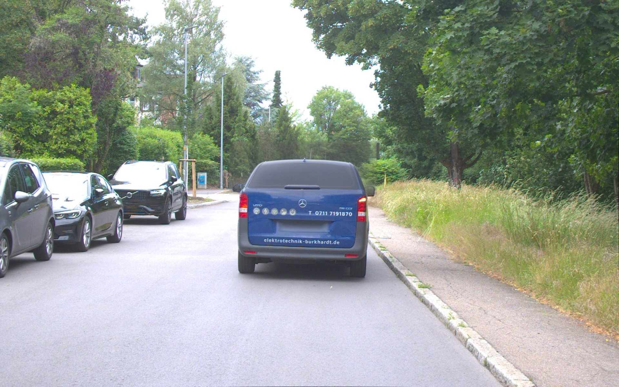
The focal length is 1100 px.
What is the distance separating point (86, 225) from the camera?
19205mm

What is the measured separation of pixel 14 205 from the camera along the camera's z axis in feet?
48.5

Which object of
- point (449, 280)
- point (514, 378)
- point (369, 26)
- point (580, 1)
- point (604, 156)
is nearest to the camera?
point (514, 378)

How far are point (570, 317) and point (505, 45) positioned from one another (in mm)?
4531

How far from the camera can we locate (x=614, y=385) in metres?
7.83

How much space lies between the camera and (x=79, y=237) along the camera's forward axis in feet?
62.9

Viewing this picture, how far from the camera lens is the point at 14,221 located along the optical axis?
14.8m

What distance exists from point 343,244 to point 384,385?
22.6 feet

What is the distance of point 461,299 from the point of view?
12957 millimetres

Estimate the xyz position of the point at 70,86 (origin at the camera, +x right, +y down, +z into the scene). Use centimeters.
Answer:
(-933, -405, 4351)

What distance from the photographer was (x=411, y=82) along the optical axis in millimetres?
55644

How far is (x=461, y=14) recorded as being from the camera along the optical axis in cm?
1604

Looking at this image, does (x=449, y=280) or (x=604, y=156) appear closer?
(x=449, y=280)

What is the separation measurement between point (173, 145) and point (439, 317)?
55.3 meters

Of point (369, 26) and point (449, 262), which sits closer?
point (449, 262)

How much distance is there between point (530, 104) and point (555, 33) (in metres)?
5.10

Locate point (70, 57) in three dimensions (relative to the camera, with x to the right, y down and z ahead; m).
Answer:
(-9.27, -5.15, 43.23)

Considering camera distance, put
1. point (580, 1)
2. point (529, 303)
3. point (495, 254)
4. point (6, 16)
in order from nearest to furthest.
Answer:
point (529, 303)
point (580, 1)
point (495, 254)
point (6, 16)

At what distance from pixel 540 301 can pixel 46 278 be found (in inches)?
255

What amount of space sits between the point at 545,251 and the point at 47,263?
742 cm

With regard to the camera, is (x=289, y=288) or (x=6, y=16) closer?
(x=289, y=288)

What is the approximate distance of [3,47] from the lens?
44.8 meters

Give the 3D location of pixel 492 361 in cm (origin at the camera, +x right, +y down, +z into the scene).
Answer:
(145, 133, 861)
